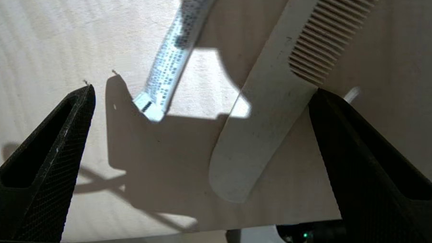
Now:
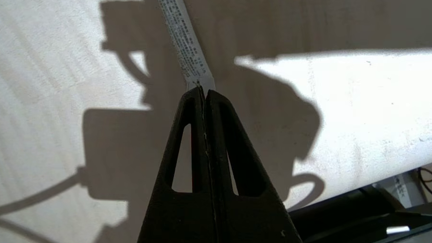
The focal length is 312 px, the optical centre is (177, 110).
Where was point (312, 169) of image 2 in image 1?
hidden
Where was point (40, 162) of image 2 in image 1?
[50, 104]
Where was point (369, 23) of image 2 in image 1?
out of view
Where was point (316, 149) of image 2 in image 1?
hidden
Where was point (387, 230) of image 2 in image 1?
out of view
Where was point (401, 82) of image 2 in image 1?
out of view
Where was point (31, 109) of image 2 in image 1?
[46, 44]
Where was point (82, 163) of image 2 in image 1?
hidden
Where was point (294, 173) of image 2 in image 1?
hidden
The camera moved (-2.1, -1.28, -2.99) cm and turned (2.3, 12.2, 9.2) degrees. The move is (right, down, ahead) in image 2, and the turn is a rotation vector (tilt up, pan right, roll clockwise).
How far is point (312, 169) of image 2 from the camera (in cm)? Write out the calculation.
In image 1: hidden, so can't triangulate
Estimated depth: about 17.1 cm
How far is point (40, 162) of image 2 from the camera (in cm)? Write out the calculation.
In image 1: (50, 104)
Lens distortion: small
With the camera's turn undone = (50, 104) rotated by (-2.3, -12.2, -9.2) degrees = (-34, 145)
Disparity in x = -34 - 40 = -74 px
Pixels from centre = -34 - 177 = -211 px
Depth = (focal length * move right - pixels from centre * move ahead) / disparity = (312 * (-2.1) - (-211) * (-2.99)) / (-74) = (-655.2 - 630.89) / (-74) = -1286.09 / (-74) = 17.4 cm
